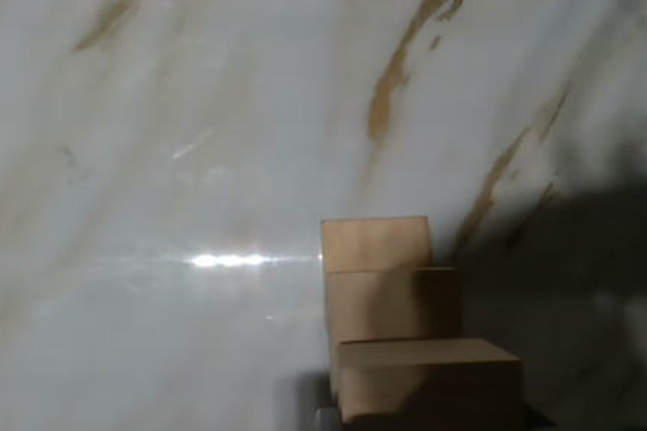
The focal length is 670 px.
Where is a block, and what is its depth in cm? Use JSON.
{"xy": [378, 244], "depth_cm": 29.5}
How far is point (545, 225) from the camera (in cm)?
34.3
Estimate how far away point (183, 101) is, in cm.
34.3
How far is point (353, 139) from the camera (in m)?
0.344
